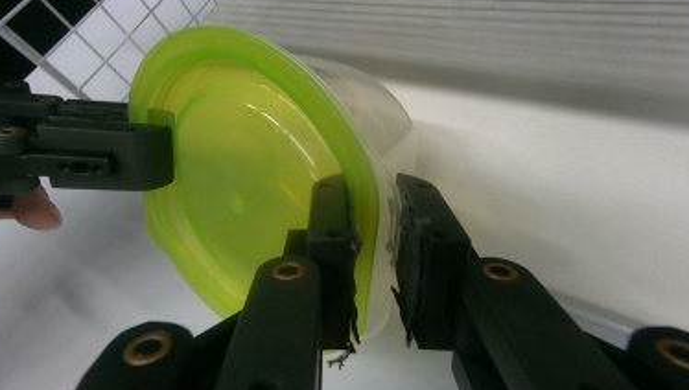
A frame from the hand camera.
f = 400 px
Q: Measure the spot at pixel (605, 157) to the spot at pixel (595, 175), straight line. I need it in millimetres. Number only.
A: 9
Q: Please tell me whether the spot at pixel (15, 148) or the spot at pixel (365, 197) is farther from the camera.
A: spot at pixel (15, 148)
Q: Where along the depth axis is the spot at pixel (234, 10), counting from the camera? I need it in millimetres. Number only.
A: 302
